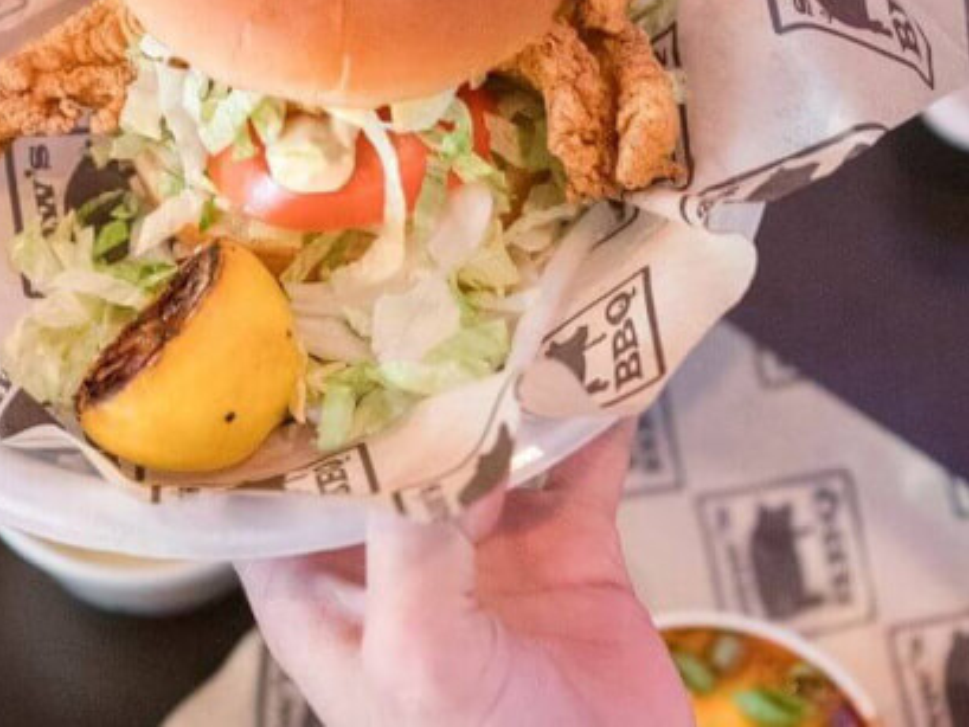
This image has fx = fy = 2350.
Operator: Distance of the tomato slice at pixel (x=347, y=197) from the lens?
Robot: Around 21.2 inches
